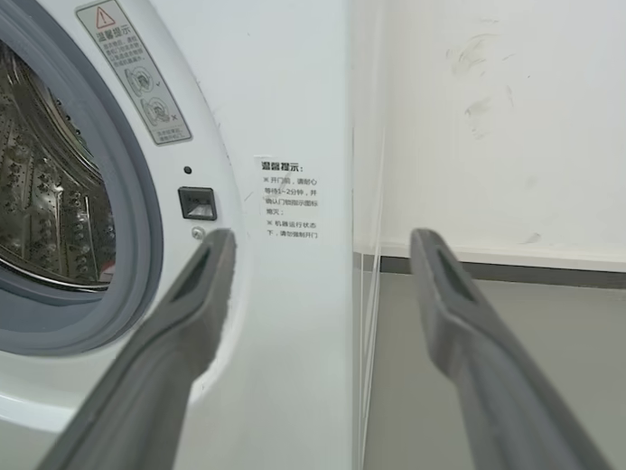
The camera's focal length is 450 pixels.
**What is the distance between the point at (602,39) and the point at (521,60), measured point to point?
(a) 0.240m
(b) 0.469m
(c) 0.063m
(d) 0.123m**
(d) 0.123m

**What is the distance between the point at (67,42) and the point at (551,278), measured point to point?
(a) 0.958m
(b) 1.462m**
(a) 0.958m

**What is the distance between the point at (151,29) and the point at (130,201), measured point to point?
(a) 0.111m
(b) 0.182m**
(a) 0.111m

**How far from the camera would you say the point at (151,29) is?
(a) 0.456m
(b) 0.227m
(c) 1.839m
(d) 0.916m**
(b) 0.227m

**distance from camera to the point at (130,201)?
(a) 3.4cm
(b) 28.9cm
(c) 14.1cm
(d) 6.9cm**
(b) 28.9cm

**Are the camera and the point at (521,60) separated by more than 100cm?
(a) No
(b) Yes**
(a) No

